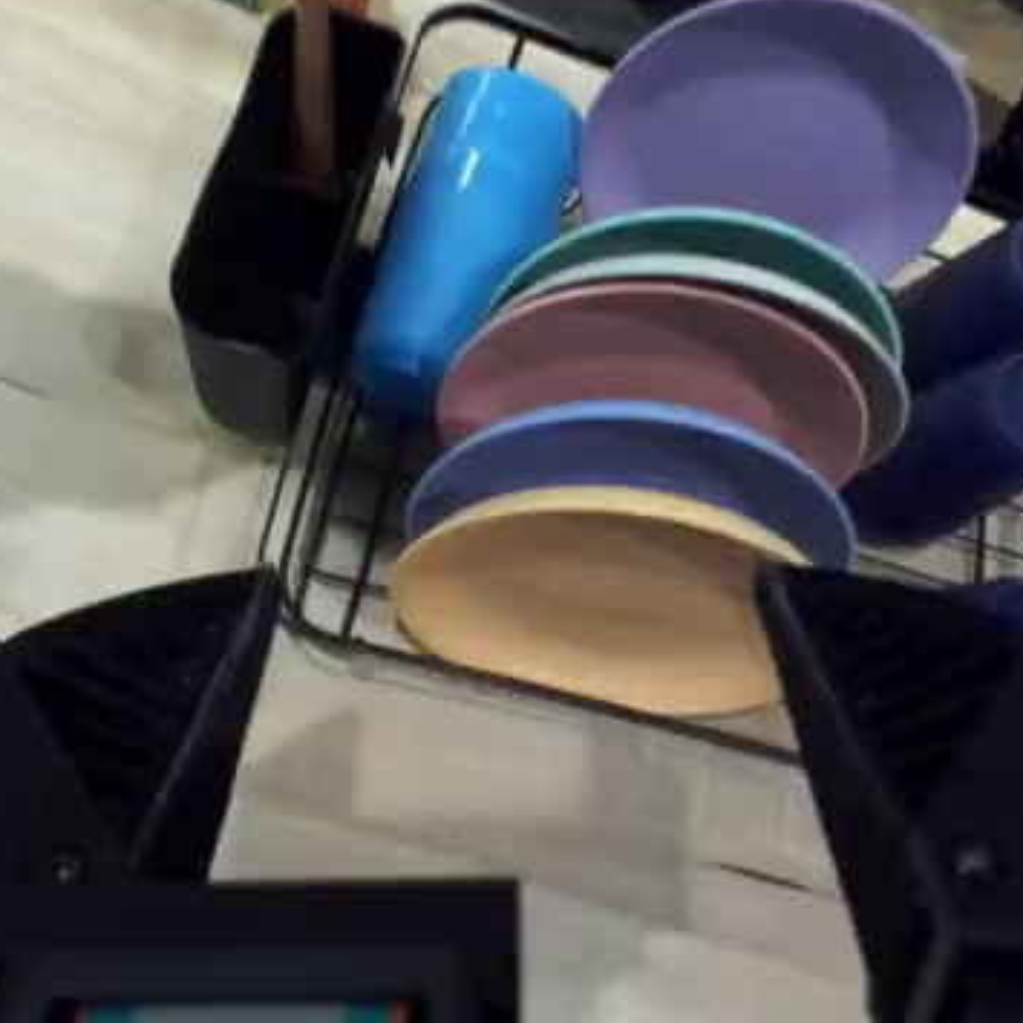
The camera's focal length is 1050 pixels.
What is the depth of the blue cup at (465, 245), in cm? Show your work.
Physical size ≈ 16.0 cm
Edge pixels: (398, 414), (531, 80)
Size in the image = √((531 − 398)² + (414 − 80)²) = 360 px
Depth = focal length × physical size ÷ size in the image = 1050 × 16.0 ÷ 360 = 46.7 cm
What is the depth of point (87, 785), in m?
0.13
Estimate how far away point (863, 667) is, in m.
0.17
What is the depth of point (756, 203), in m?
0.52
